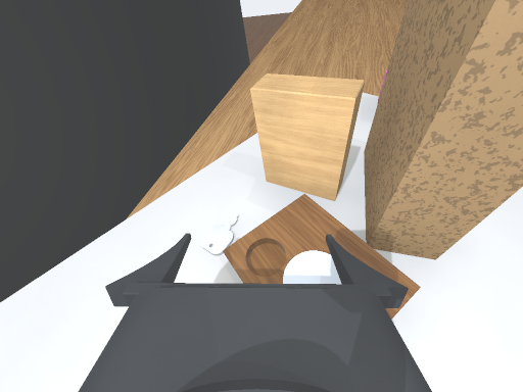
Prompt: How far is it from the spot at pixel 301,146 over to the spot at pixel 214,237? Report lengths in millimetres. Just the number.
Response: 117

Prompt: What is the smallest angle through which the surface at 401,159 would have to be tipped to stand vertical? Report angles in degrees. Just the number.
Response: 0

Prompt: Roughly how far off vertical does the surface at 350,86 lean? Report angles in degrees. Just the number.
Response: 90

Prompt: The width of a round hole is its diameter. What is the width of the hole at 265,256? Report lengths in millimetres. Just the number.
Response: 32

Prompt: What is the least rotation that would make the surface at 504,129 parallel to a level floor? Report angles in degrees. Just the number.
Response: 90

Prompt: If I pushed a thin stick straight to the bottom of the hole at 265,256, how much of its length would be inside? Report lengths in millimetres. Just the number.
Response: 9

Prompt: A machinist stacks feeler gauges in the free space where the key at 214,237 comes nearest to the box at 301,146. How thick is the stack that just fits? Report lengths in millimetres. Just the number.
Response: 55

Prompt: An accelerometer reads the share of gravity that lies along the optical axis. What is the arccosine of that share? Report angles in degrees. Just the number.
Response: 41

